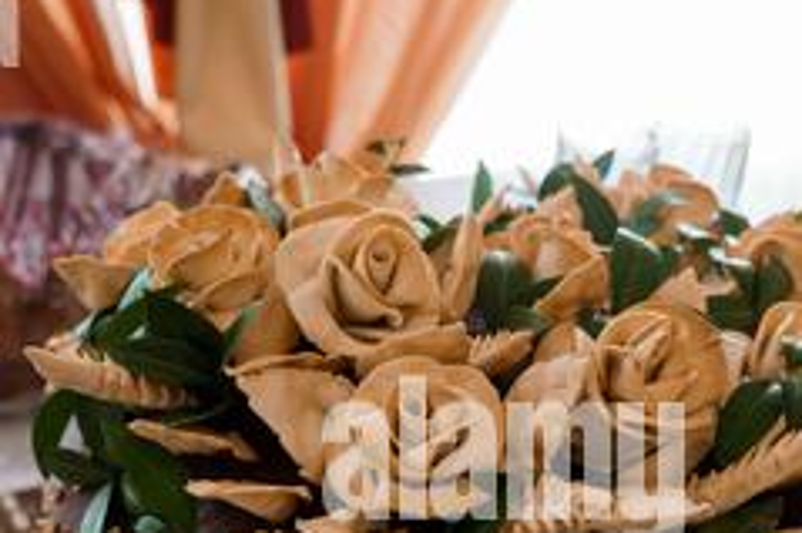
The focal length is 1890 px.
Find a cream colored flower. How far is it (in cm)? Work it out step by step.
Pixel: (377, 286)
Edge pixels: (276, 279), (474, 289)
Size in pixels = sqrt((474 - 276)^2 + (289 - 279)^2) = 198 px
Real size: about 7.1 cm
Depth = focal length * real size / size in pixels = 1890 * 7.1 / 198 = 67.8 cm
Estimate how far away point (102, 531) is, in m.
0.693
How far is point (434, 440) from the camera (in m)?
0.636
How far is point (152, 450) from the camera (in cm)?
68.3
